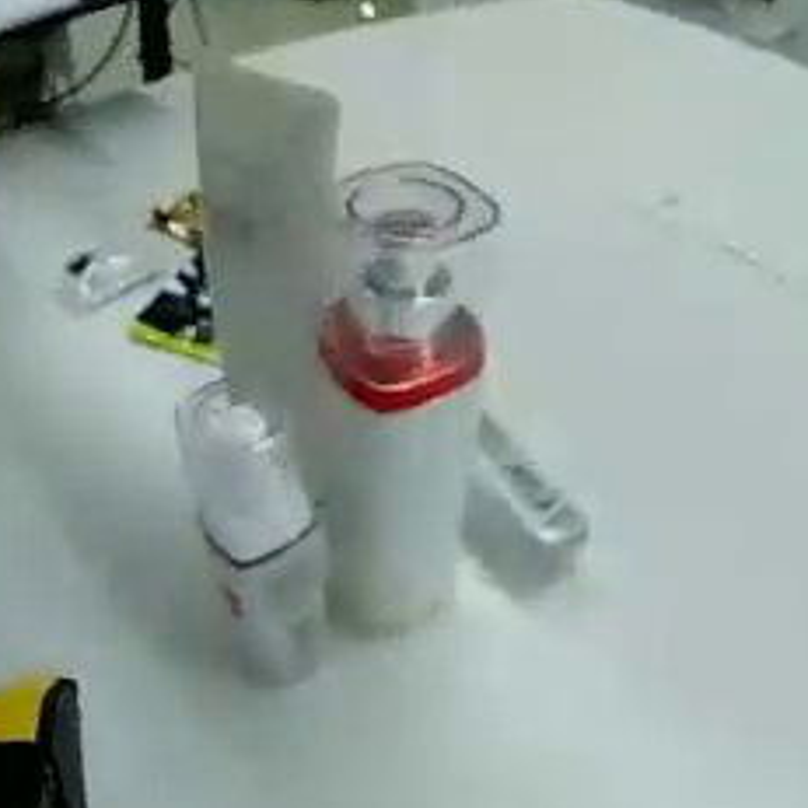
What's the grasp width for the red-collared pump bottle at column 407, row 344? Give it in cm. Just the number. 4.3
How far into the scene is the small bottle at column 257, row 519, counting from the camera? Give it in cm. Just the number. 18.3
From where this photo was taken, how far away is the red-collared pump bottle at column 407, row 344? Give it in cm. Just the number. 18.3
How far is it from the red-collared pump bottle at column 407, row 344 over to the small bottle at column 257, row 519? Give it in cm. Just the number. 6.0
